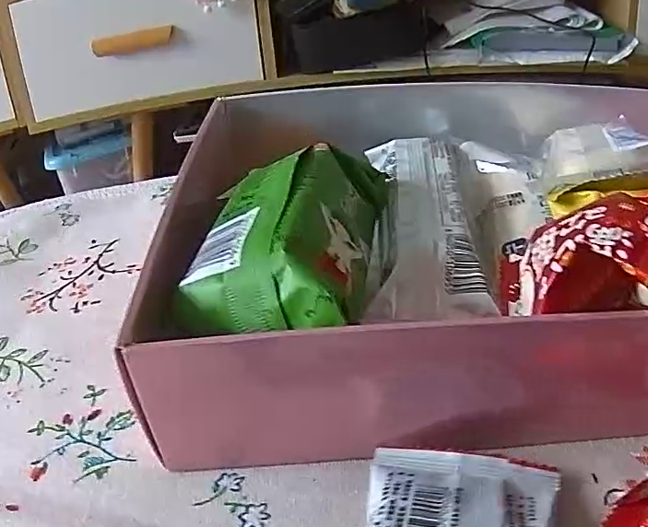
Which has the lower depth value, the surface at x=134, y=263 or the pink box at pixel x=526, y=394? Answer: The pink box at pixel x=526, y=394
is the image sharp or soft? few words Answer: Somewhat soft, fine print unreadable
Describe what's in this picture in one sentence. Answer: An open pink box of packaged snacks sits on a floral tablecloth, with more packets in front of it and a wood-framed cabinet with a white drawer behind.
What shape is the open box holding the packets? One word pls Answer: Rectangular
